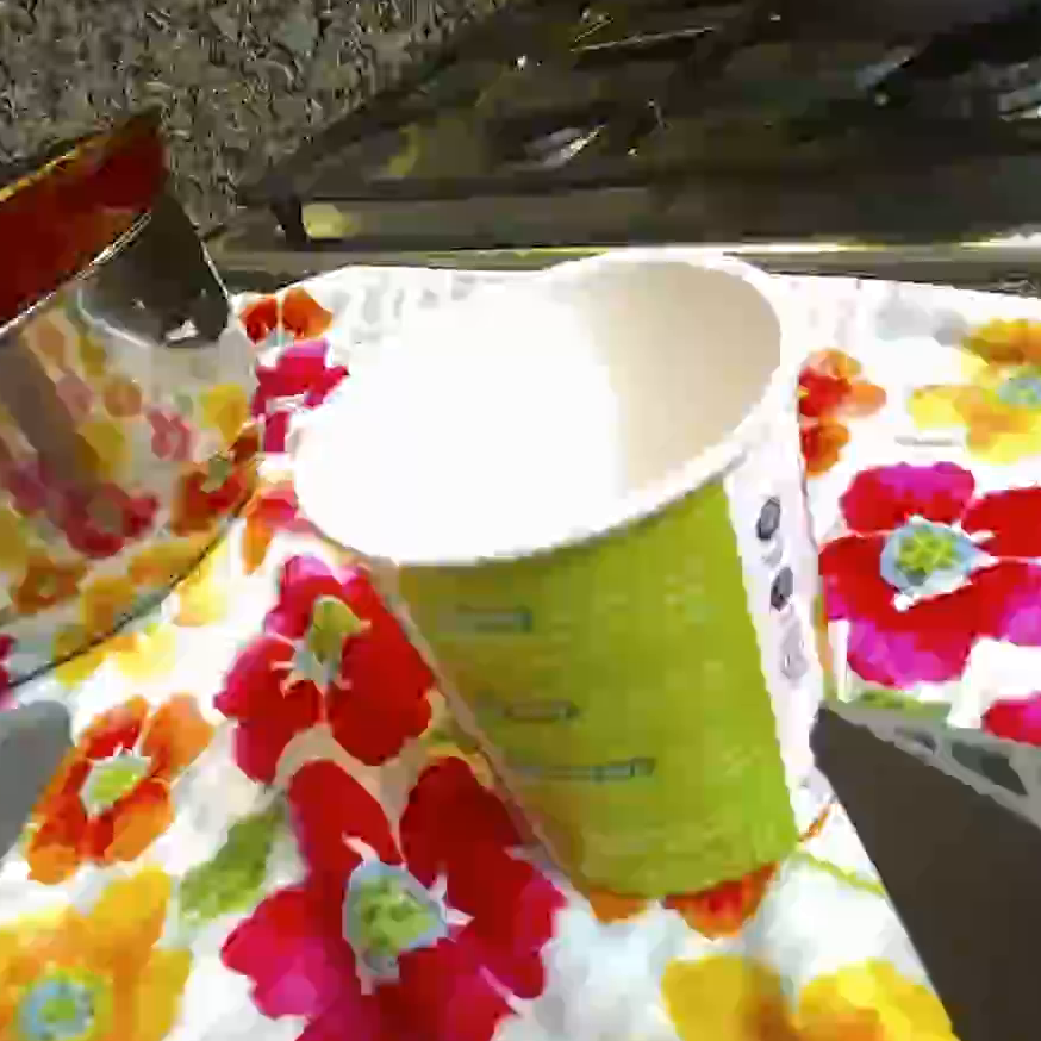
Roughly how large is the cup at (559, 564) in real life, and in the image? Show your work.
Real size ≈ 11.4 cm
Edge pixels: (531, 279), (591, 887)
Apparent size = √((591 − 531)² + (887 − 279)²) = 611 px
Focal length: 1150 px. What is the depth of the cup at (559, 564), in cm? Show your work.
Distance from the camera = focal length × real size ÷ apparent size = 1150 × 11.4 ÷ 611 = 21.5 cm
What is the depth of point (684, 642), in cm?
17.0
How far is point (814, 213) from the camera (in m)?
0.398
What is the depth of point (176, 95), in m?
0.673
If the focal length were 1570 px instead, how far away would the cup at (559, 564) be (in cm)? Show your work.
Distance from the camera = focal length × real size ÷ apparent size = 1570 × 11.4 ÷ 611 = 29.3 cm
